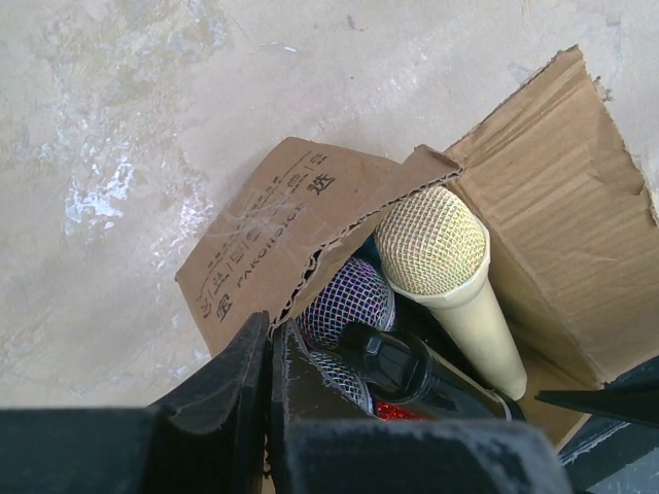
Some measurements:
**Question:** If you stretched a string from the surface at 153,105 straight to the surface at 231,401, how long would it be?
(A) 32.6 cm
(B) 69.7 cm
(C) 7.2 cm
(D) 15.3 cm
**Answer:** (A) 32.6 cm

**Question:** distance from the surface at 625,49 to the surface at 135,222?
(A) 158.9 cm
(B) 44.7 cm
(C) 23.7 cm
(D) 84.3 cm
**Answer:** (B) 44.7 cm

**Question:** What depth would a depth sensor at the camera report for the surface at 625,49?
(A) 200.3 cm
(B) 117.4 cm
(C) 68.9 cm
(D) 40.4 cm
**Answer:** (D) 40.4 cm

